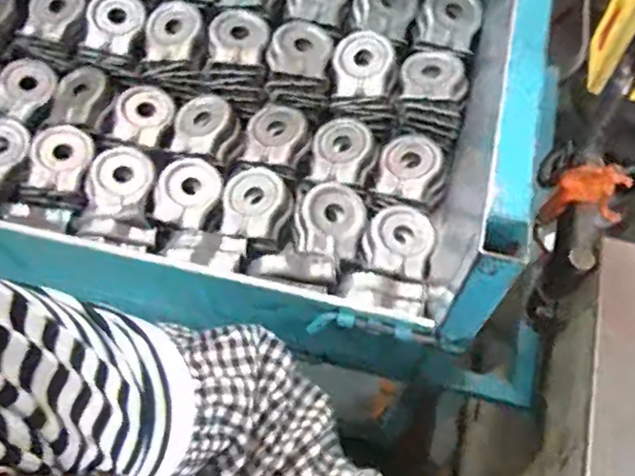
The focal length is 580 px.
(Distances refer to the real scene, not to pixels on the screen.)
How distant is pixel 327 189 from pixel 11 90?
0.573m

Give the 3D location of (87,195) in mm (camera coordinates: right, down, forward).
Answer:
(-357, -66, 893)

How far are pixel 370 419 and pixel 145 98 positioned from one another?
80.8cm

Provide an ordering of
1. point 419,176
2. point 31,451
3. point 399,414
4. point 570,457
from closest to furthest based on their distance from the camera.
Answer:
point 31,451 < point 570,457 < point 419,176 < point 399,414

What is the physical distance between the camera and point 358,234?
2.845 ft

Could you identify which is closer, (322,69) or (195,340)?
(195,340)

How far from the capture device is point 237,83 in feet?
3.138

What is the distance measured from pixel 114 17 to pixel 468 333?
0.773 metres

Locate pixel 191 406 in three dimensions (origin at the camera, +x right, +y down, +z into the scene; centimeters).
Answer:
(-6.5, 8.7, 29.8)

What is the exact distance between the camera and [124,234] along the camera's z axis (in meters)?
0.811

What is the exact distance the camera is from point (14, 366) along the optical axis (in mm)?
197

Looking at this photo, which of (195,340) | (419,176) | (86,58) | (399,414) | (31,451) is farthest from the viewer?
(399,414)

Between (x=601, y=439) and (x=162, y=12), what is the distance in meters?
0.884

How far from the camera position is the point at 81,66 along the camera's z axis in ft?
3.234

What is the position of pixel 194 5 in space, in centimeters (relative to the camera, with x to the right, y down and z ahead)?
(-20.8, -39.5, 97.7)

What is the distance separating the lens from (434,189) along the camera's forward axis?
903 mm

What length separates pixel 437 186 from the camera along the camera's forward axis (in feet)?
2.957

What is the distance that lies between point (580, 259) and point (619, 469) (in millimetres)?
207

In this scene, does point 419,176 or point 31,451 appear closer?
point 31,451

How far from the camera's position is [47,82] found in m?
0.986

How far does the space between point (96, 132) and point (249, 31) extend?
0.300 meters

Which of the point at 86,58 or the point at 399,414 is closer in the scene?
the point at 86,58

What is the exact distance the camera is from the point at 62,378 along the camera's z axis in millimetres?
216
